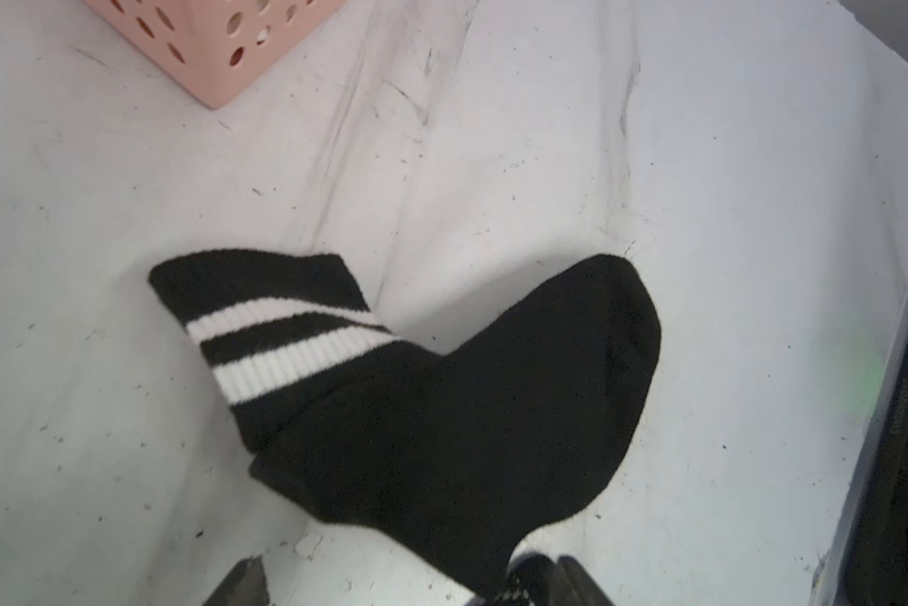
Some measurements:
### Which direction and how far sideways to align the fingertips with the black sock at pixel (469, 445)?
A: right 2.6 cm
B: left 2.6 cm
A

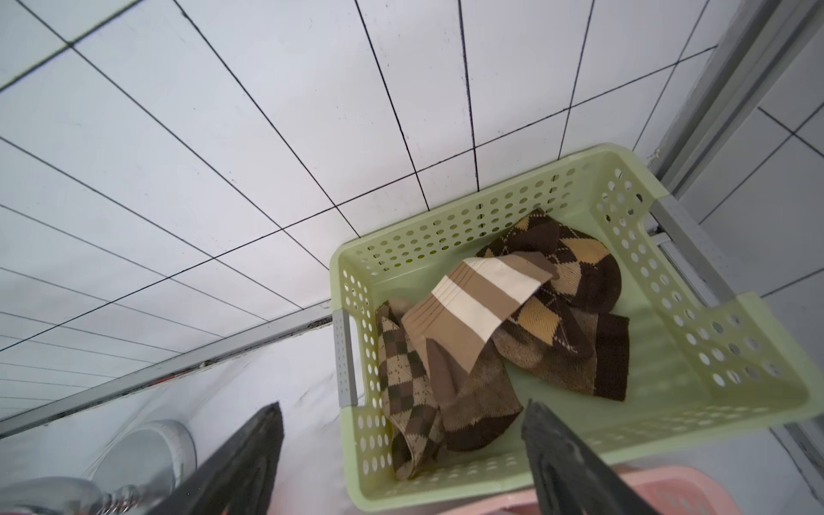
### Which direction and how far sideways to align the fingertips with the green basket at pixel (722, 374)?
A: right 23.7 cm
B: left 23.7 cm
A

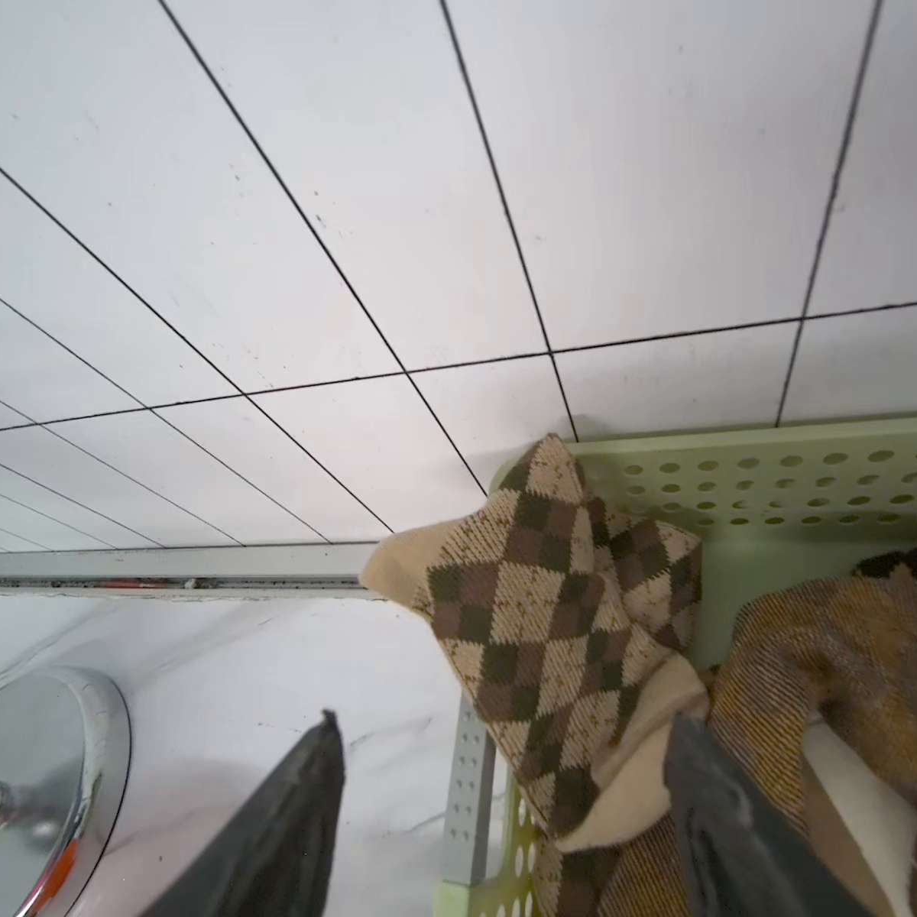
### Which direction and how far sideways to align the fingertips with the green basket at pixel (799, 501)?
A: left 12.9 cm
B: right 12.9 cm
B

